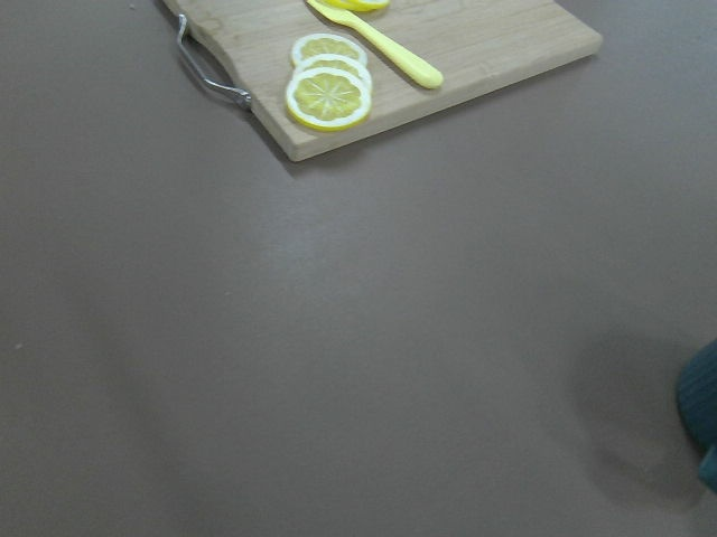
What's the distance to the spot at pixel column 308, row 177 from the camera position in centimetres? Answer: About 34.9 cm
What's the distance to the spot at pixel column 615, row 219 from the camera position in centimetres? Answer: About 36.6 cm
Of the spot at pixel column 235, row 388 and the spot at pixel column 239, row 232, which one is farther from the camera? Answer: The spot at pixel column 239, row 232
